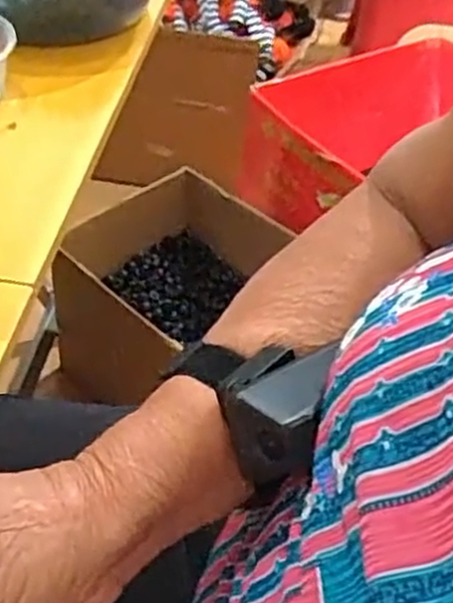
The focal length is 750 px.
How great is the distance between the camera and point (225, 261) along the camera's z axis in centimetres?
113.2

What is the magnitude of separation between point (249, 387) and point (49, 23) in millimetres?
662

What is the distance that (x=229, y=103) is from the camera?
1.376m

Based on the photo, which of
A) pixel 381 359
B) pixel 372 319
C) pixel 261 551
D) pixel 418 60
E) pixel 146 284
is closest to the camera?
pixel 381 359

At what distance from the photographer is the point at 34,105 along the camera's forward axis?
711mm

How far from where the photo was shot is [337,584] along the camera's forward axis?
0.224 metres

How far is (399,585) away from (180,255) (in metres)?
0.944

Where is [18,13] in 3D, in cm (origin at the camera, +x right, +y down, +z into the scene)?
(-21.2, -29.1, 77.2)

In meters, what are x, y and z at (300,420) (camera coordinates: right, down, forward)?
(0.025, 0.040, 0.255)

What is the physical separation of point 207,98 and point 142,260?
0.397 metres

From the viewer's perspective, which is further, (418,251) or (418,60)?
(418,60)

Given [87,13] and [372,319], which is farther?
[87,13]

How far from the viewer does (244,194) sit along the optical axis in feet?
3.500

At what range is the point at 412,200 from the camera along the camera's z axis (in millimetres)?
330

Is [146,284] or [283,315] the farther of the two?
[146,284]

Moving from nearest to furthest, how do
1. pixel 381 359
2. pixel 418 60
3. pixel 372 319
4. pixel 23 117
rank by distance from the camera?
pixel 381 359 → pixel 372 319 → pixel 23 117 → pixel 418 60

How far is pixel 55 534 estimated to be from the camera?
0.800 feet

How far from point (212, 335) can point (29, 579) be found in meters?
0.127

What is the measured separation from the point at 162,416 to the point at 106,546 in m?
0.054

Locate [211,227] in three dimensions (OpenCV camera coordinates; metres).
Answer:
(-0.024, -0.109, 1.134)

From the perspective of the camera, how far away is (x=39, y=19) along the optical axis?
2.614ft

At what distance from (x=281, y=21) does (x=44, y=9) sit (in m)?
0.684

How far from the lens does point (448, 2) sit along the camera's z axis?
5.298 ft
